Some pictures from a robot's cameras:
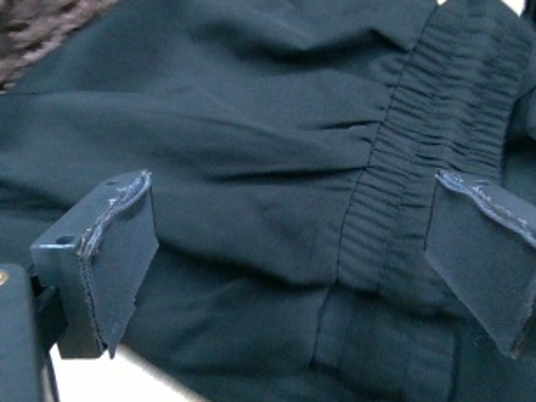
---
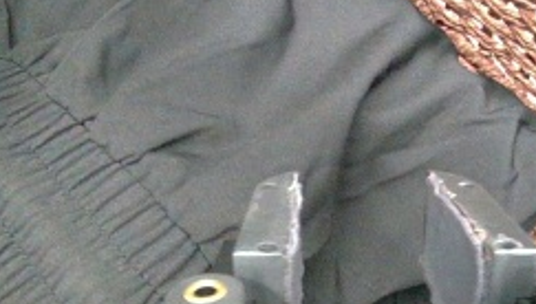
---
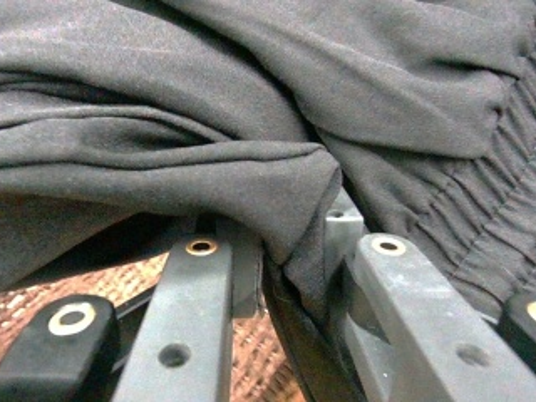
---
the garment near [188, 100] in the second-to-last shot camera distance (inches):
6.6
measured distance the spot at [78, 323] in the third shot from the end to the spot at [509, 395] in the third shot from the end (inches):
5.7
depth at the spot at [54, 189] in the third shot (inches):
2.5
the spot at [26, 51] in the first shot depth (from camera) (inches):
7.4
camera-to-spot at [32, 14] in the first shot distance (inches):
7.2
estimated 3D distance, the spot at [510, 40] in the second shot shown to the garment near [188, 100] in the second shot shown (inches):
5.6
